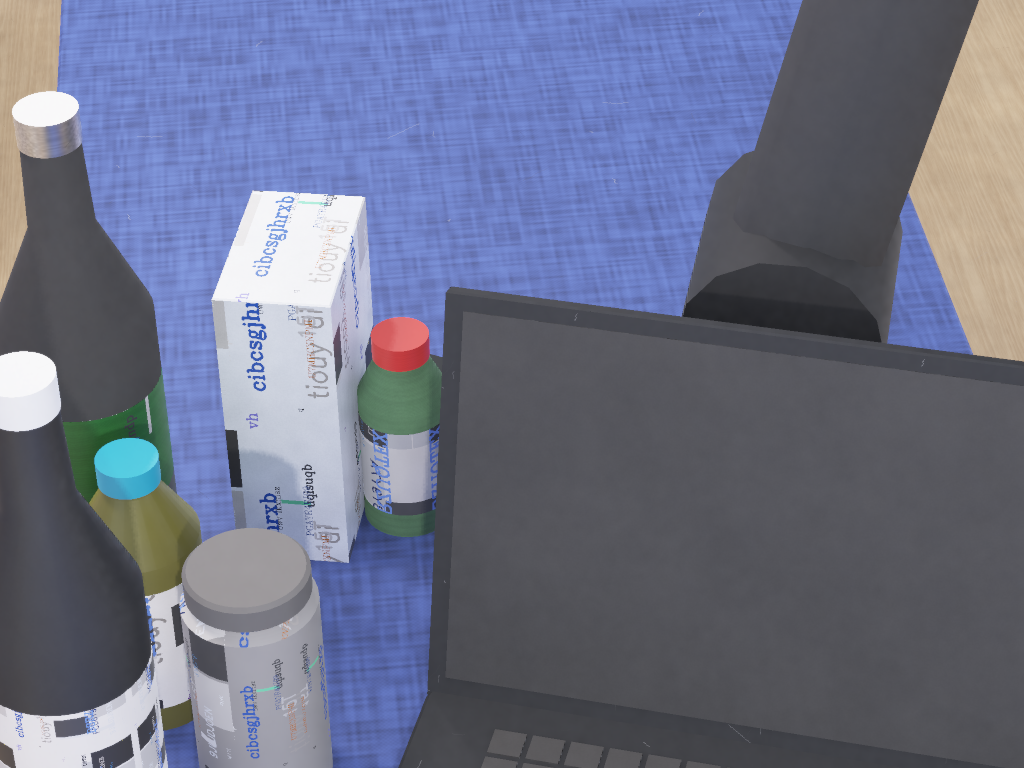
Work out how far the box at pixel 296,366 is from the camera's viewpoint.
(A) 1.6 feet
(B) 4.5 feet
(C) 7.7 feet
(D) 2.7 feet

(B) 4.5 feet

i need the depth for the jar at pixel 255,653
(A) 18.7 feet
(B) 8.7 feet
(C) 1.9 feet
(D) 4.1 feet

(D) 4.1 feet

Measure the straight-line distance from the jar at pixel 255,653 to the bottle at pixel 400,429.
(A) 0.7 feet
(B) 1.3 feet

(A) 0.7 feet

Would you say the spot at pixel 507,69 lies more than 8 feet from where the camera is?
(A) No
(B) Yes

(A) No

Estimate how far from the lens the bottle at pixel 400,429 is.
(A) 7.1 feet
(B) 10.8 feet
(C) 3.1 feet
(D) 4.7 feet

(D) 4.7 feet

